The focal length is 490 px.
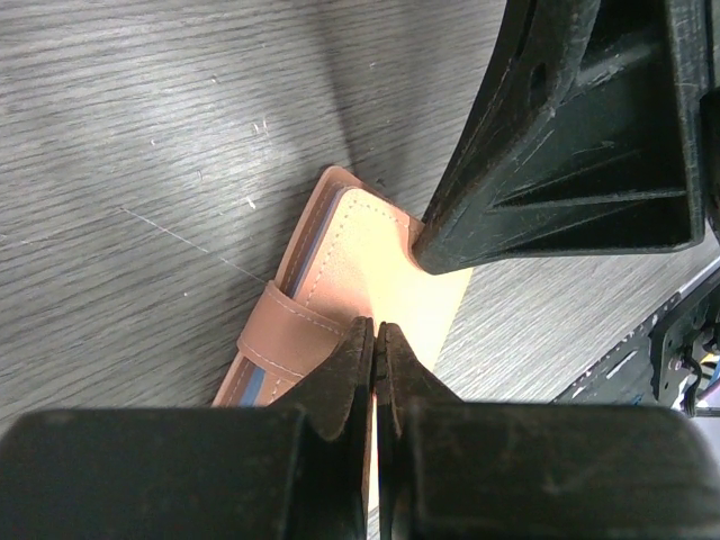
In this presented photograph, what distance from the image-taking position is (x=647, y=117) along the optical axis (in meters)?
0.105

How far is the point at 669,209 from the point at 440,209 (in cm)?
6.1

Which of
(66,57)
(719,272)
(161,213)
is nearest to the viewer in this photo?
(66,57)

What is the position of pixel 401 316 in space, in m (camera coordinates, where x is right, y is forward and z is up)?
(0.014, 0.160, -0.015)

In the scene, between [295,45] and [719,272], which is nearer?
[295,45]

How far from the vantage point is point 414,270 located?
15.9 centimetres

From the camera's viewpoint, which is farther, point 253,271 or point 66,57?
point 253,271

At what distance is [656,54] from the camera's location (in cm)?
8.5

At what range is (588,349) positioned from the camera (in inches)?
11.68

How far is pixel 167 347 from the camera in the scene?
14.5cm

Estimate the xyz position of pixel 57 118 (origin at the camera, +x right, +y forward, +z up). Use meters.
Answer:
(-0.071, 0.117, 0.036)

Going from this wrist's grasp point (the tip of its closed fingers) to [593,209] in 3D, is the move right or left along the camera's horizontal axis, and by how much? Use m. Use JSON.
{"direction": "right", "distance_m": 0.062}

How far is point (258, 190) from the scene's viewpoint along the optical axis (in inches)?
5.87

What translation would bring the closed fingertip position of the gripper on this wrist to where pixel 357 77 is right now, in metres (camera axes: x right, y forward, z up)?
(-0.005, 0.009, 0.082)

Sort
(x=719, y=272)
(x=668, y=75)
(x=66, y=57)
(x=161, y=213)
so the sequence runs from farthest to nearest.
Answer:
(x=719, y=272), (x=161, y=213), (x=66, y=57), (x=668, y=75)

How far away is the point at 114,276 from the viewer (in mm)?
132

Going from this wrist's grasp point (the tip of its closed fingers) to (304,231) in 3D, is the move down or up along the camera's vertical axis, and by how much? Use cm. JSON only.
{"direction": "up", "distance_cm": 3.1}

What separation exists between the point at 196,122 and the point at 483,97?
7.7cm

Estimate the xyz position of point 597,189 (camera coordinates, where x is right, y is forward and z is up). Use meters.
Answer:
(0.059, 0.118, 0.020)

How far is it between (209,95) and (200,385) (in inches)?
3.41

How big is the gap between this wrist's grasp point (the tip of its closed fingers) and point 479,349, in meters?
0.101

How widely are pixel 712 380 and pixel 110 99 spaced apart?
524 millimetres

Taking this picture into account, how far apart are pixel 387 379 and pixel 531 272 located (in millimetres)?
167

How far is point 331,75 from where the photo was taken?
0.153m

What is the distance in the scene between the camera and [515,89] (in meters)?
0.105

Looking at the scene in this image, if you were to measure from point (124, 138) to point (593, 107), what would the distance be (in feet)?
0.370

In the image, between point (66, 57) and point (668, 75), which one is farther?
point (66, 57)
